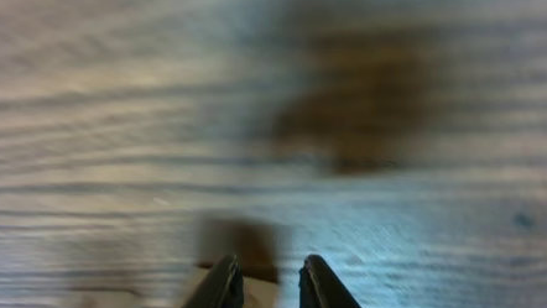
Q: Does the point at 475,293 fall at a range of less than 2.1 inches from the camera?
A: No
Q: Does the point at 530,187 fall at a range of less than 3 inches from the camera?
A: No
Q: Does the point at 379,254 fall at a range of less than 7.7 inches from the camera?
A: Yes
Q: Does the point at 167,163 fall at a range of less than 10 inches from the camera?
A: Yes
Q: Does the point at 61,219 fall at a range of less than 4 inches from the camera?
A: No
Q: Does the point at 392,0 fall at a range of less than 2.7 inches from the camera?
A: No
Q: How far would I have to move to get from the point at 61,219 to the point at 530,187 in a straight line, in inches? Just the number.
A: 5.9
